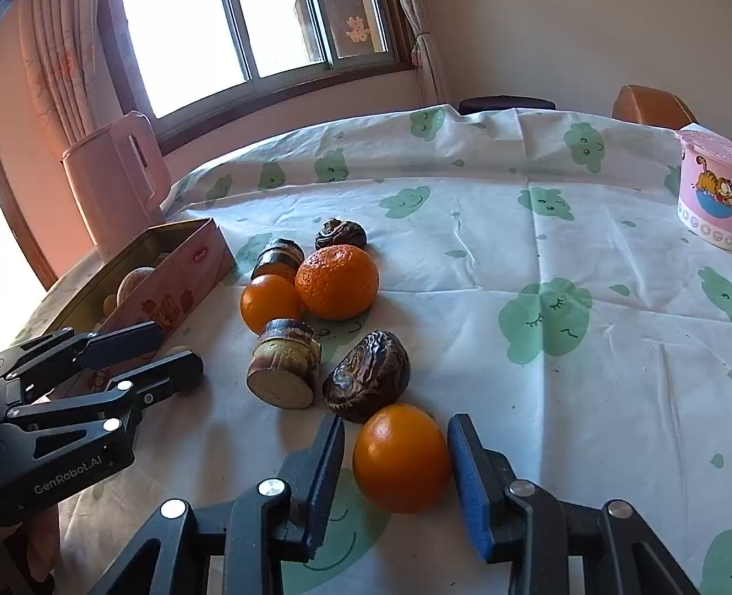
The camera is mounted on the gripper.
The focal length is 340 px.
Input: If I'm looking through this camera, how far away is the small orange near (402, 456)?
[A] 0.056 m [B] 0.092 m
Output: B
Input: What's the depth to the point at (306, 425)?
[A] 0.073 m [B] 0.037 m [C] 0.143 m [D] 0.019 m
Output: C
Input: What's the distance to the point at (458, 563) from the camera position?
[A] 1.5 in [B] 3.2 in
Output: B
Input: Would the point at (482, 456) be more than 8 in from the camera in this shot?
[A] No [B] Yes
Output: A
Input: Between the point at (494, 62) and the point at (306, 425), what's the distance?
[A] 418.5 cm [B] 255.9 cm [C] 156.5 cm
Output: B
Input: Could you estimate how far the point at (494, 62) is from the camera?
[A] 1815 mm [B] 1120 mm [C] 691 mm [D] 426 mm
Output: A
